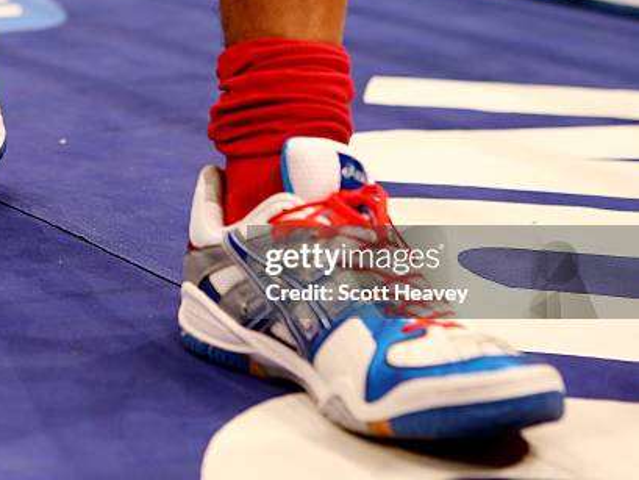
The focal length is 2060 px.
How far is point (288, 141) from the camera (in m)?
1.462
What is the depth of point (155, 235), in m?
1.800
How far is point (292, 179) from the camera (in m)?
1.466
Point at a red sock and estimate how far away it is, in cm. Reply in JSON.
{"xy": [275, 110], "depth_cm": 148.2}
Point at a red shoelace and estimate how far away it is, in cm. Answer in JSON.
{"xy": [385, 236], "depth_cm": 147.4}
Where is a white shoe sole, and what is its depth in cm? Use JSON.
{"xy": [397, 405], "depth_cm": 135.8}
